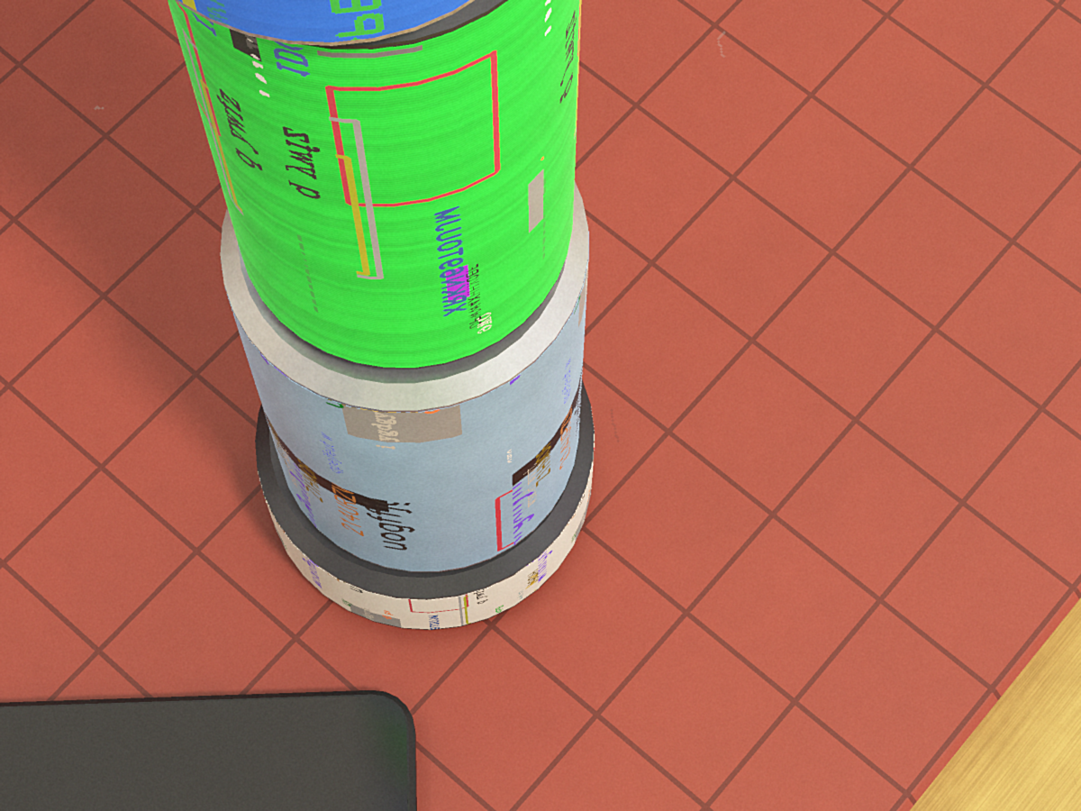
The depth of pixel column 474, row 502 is 45.6 centimeters.
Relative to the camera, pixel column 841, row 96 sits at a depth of 59.0 centimeters.
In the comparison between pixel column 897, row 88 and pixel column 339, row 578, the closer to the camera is pixel column 339, row 578.
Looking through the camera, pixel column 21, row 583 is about 53.4 centimeters away.
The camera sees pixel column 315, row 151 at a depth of 31.9 centimeters.
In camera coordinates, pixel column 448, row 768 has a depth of 51.6 centimeters.
